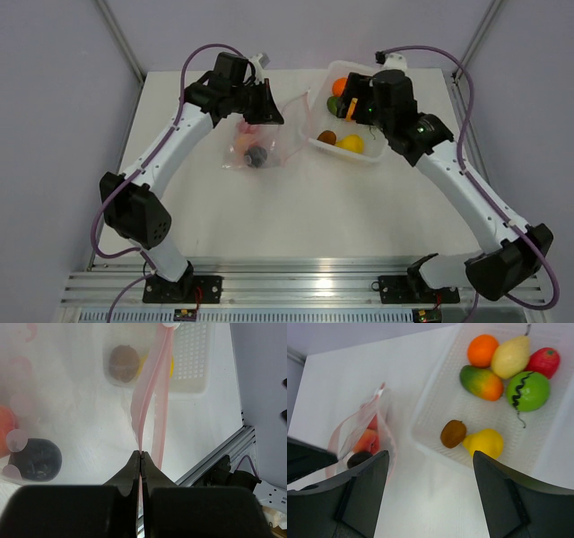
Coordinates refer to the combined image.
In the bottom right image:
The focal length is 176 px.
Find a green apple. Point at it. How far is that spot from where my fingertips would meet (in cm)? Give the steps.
Where the fingertips would meet: at (430, 455), depth ≈ 14.9 cm
Green apple: at (527, 390), depth ≈ 33.5 cm
Forward = object depth - fingertip depth = 33.5 - 14.9 = 18.6 cm
Right of the fingertips ≈ 18.6 cm
Down from the fingertips ≈ -10.0 cm
Total distance = √(forward² + right² + down²) = √(18.6² + 18.6² + (-10.0)²) = 28.1 cm
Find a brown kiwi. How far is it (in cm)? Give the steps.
Position in the image: (453, 433)
Opposite edges: (442, 444), (463, 423)
Apparent size = √((463 - 442)² + (444 - 423)²) = 30 px
True size ≈ 6.7 cm
Distance = focal length · true size / apparent size = 176 · 6.7 / 30 = 39.3 cm
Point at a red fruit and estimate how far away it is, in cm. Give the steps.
Position in the image: (542, 362)
Opposite edges: (530, 357), (558, 366)
Apparent size = √((558 - 530)² + (366 - 357)²) = 29 px
True size ≈ 5.7 cm
Distance = focal length · true size / apparent size = 176 · 5.7 / 29 = 34.6 cm
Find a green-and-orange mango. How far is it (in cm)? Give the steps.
Position in the image: (481, 382)
Opposite edges: (460, 373), (503, 392)
Apparent size = √((503 - 460)² + (392 - 373)²) = 47 px
True size ≈ 11.1 cm
Distance = focal length · true size / apparent size = 176 · 11.1 / 47 = 41.6 cm
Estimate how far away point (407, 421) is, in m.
0.503
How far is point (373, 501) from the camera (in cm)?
11.2
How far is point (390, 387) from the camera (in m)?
0.550
